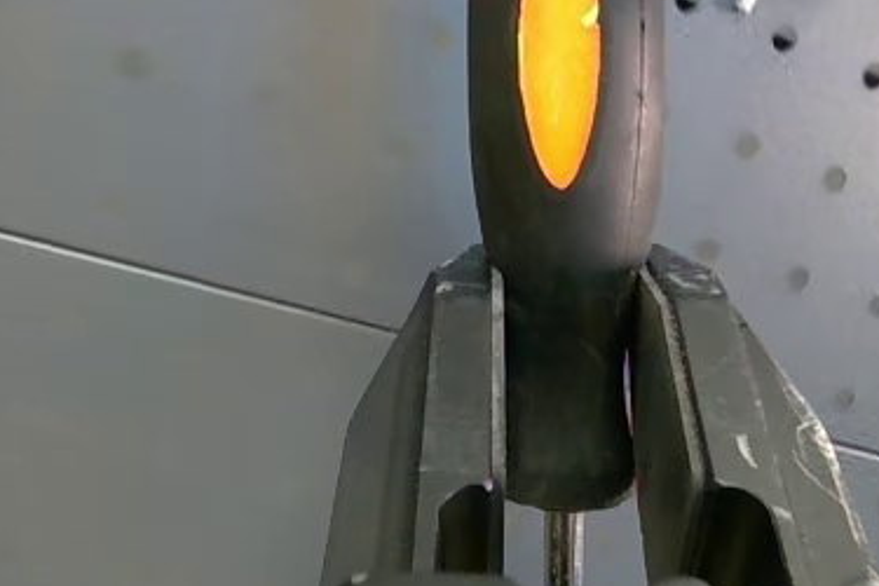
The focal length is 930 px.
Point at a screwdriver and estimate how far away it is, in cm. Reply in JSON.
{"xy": [566, 130], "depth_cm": 11.1}
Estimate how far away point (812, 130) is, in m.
0.208
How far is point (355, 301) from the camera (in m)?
0.188
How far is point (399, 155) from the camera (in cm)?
18.5
